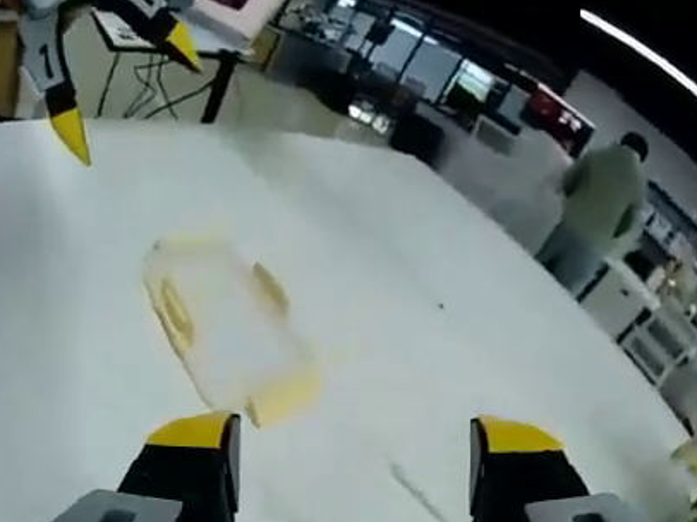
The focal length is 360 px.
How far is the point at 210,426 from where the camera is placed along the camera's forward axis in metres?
0.090

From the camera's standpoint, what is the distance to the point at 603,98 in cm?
408.9

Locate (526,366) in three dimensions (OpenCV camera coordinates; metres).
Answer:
(0.262, 0.156, 0.477)

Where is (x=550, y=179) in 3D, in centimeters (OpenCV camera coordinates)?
(134.6, -54.4, 212.1)

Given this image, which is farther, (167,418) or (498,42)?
(498,42)

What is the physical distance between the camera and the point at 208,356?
26.6cm

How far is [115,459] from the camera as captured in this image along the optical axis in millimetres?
168

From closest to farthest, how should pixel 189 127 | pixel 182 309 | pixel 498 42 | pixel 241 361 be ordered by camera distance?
pixel 182 309, pixel 241 361, pixel 189 127, pixel 498 42

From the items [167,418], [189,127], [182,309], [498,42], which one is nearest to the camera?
[167,418]

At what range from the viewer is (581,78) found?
430.4 centimetres

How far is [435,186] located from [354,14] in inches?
208.18

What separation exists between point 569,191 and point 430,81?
3.325 m

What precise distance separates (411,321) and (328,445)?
21.0cm

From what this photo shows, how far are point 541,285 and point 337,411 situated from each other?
27.51 inches

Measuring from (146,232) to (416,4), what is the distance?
5861mm

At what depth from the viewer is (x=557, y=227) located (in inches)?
82.37

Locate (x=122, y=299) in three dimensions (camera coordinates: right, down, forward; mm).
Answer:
(-189, 32, 261)

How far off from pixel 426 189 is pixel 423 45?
476.8 cm

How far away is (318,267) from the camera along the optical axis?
429 mm

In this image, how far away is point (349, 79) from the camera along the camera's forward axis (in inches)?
185.39

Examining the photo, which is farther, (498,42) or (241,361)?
(498,42)

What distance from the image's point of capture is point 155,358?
240 mm

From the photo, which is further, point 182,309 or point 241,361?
point 241,361
